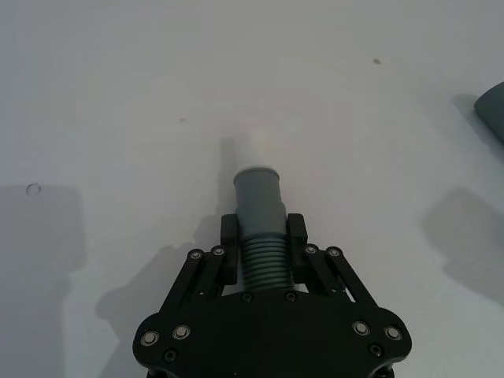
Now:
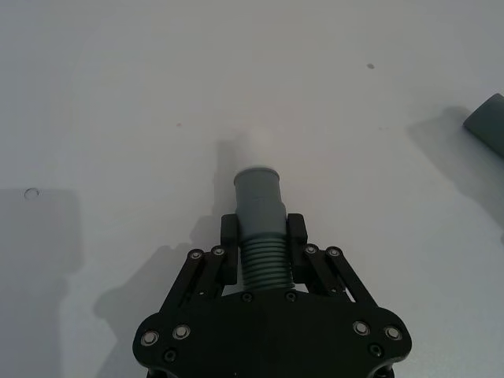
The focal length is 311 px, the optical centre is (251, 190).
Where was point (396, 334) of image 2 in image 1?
on the gripper
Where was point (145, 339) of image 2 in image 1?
on the gripper
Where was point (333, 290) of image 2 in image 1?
on the gripper
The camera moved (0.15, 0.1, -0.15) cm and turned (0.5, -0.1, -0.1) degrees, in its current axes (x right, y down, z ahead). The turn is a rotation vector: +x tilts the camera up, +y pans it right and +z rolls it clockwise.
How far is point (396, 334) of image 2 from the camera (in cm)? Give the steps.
In image 1: it moves with the camera, so can't triangulate
Depth ≈ 10.3 cm
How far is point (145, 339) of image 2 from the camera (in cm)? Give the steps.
In image 1: it moves with the camera, so can't triangulate
Depth ≈ 10.2 cm
